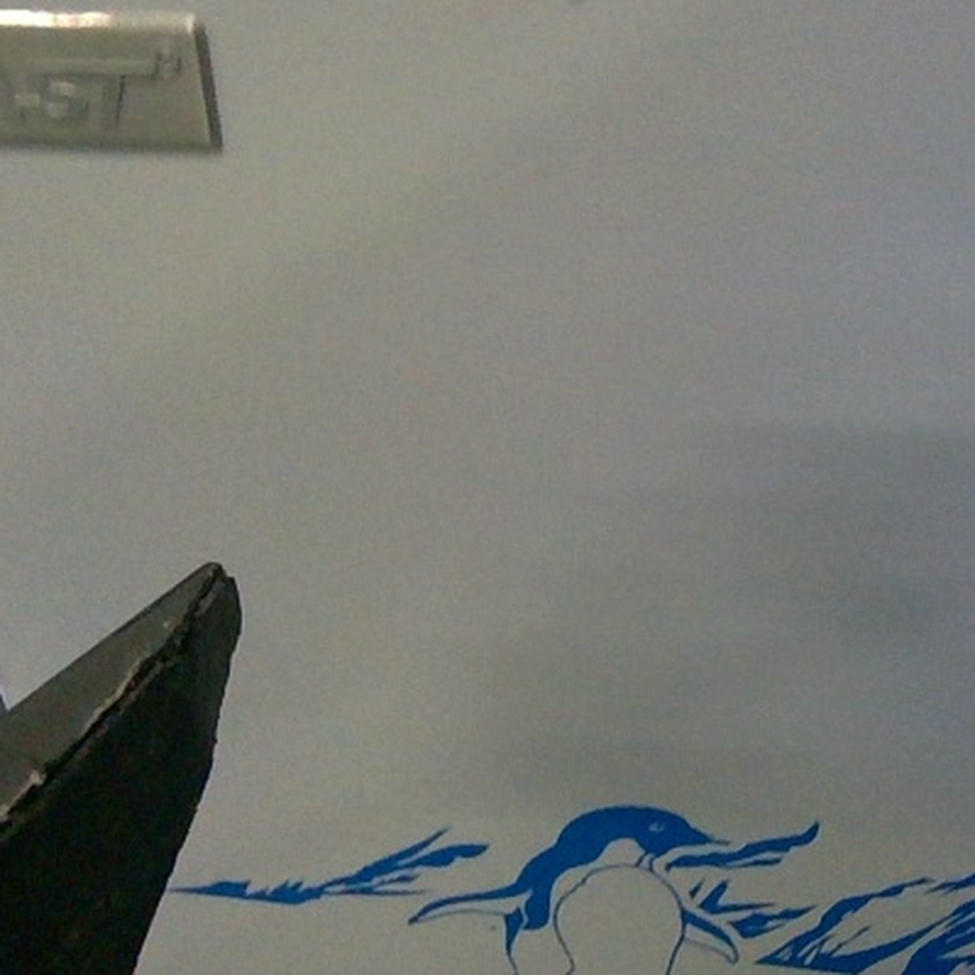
1. Must the jaws be moved left so they line up with the grey nameplate? (Y/N)
Y
2. In the picture from the camera on the wrist, what's the up/down difference between the grey nameplate and the gripper's direction line, in inches? Just the number. Use signs: + is down.
-1.2
3. What is the depth gap between the gripper fingertips and the grey nameplate, along the approach direction only, in inches? Just the number.
4.6
